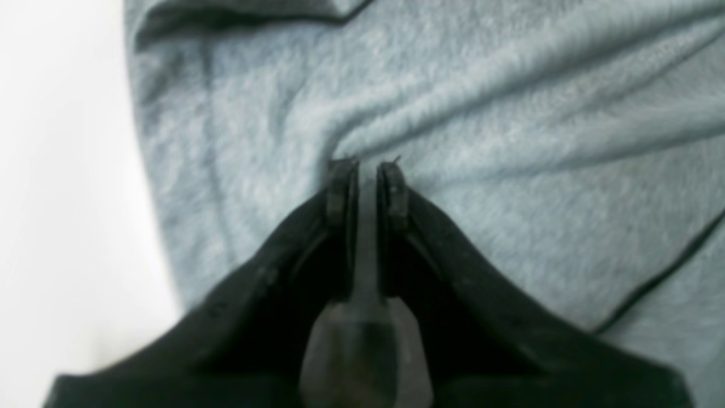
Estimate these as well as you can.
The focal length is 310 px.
### How far are point (x=15, y=69) and point (x=60, y=322) from each other? Give it in cm.
8 cm

### Estimate the distance between the camera and point (x=38, y=233). Give it in cm.
10 cm

### How far into the scene is point (x=123, y=186), counting from the camera? Give it in cm.
11 cm

### What's the z-distance of point (x=96, y=62) from the camera? Give it in cm.
10 cm

### What is the direct line distance between point (x=123, y=186) and point (x=13, y=90)? Give it in cm.
4 cm

### If you stretched a string from point (x=38, y=233) straight to point (x=96, y=62), how long would it be? Give it in cm.
6 cm

